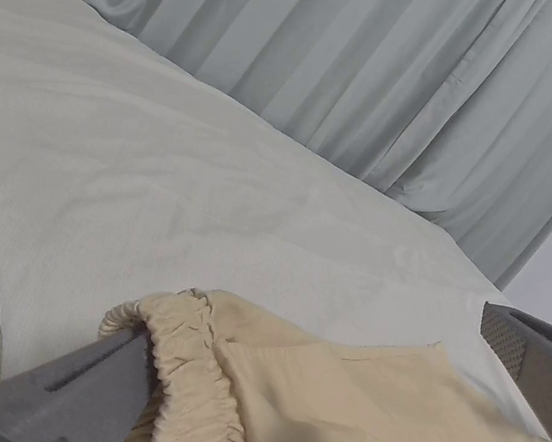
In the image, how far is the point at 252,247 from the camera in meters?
0.38

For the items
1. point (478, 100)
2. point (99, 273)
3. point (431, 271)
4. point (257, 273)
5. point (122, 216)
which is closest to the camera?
point (99, 273)

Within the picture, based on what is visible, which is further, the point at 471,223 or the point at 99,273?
the point at 471,223

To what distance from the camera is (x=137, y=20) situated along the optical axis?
80.2 centimetres

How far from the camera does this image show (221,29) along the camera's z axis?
84.3cm

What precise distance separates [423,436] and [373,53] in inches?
41.08

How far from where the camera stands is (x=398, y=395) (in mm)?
286

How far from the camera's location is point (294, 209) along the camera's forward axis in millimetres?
558

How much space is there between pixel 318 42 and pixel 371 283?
78.5 centimetres

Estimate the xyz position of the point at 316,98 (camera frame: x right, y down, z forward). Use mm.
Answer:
(136, -422, 1035)

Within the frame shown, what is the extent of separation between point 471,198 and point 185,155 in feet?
4.68

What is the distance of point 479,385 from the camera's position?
0.40 meters

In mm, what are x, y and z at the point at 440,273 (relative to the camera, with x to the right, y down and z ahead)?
(438, 157, 788)

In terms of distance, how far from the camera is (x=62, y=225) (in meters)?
0.23

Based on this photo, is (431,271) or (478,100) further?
(478,100)

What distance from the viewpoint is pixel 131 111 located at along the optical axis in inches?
17.69

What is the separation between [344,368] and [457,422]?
0.16 metres

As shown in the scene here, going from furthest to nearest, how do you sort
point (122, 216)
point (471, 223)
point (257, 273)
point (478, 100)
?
point (471, 223), point (478, 100), point (257, 273), point (122, 216)

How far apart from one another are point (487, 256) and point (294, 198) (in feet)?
5.19

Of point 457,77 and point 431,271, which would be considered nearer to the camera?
point 431,271

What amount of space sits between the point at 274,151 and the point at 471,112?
35.71 inches

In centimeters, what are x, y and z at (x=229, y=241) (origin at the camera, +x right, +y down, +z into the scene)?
(-5.3, 2.3, 36.3)

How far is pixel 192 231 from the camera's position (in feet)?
1.10
